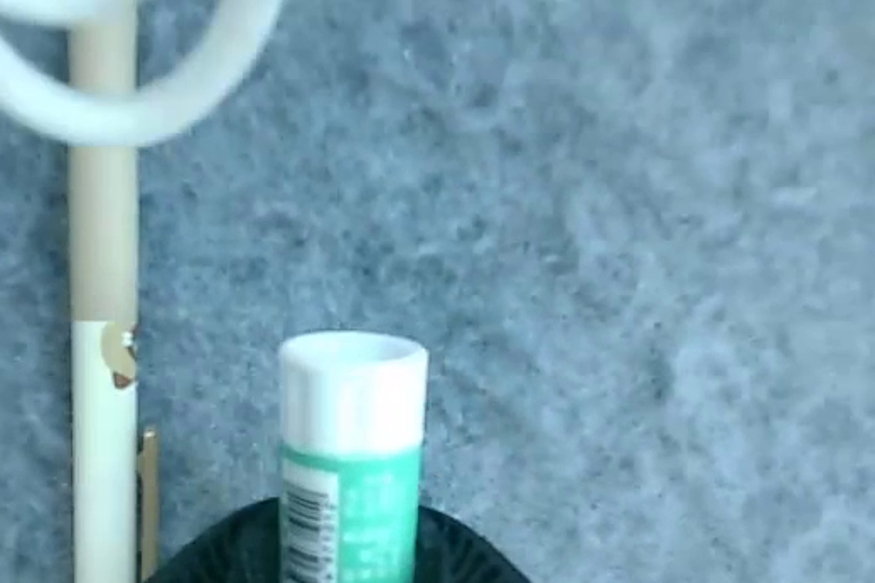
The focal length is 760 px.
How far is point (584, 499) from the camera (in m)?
0.152
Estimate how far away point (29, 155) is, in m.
0.134
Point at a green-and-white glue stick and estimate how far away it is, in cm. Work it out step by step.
Position in the image: (351, 460)
Edge pixels: (280, 555), (413, 556)
Apparent size = sqrt((413 - 280)**2 + (556 - 555)**2) = 133 px
Real size ~ 2.0 cm
Distance = focal length * real size / apparent size = 760 * 2.0 / 133 = 11.4 cm
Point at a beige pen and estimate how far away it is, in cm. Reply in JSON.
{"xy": [103, 395], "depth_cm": 13.2}
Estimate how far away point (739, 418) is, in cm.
15.4
